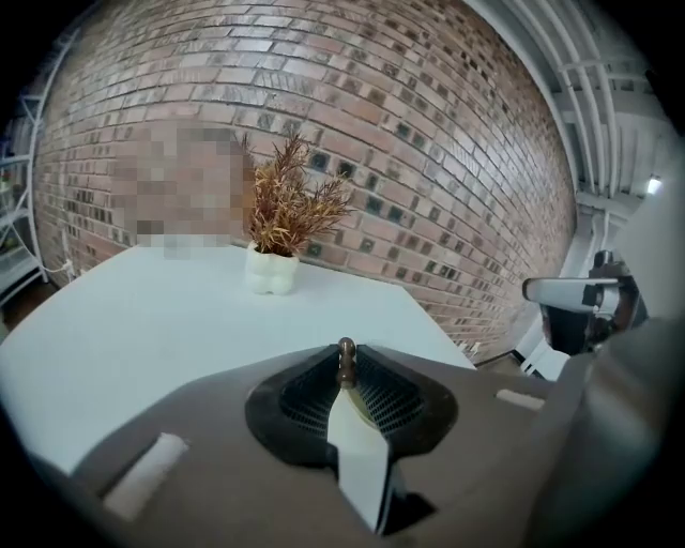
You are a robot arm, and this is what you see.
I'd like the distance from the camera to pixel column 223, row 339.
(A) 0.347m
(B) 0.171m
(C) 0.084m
B
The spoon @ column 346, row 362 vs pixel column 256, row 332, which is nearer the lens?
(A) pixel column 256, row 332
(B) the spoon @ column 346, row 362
B
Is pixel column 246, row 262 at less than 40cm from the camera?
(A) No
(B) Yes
B
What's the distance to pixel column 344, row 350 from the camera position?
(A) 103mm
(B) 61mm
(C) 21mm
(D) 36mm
A
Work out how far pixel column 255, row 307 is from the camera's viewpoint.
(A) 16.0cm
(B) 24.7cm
B
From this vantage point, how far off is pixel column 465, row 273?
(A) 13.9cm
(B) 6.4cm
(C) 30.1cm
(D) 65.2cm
D
